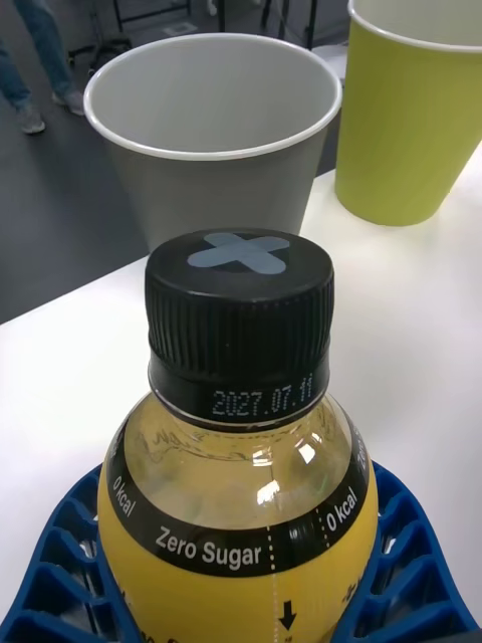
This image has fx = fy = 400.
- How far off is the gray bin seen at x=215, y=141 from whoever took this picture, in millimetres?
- approx. 445 millimetres
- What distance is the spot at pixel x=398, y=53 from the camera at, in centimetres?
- approx. 37 centimetres
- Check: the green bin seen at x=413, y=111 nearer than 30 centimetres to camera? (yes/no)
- no
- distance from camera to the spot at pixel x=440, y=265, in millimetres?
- approx. 509 millimetres
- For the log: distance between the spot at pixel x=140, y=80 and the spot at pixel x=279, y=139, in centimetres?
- approx. 15 centimetres
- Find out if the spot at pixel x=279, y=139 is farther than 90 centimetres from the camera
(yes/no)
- no
